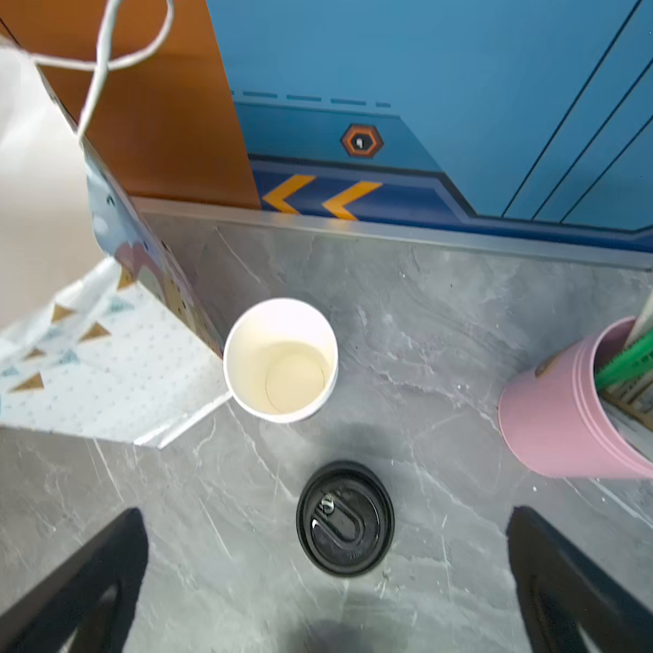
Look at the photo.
Turn this photo upside down. Is the gripper then to the left or right of the paper cup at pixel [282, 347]?
Left
For the paper cup to switch to the other side of the gripper, must it move right or left in the camera's view?
Right
